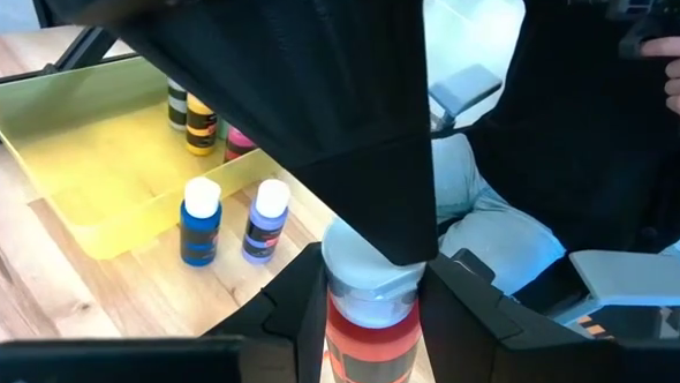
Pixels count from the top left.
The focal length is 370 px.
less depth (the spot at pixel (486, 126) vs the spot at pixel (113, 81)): the spot at pixel (113, 81)
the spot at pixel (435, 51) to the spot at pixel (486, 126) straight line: 163.8 centimeters
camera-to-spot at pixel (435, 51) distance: 236.5 centimeters
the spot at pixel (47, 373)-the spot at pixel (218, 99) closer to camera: the spot at pixel (47, 373)
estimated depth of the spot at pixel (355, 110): 6.3 centimeters
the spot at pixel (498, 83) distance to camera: 98.9 centimeters
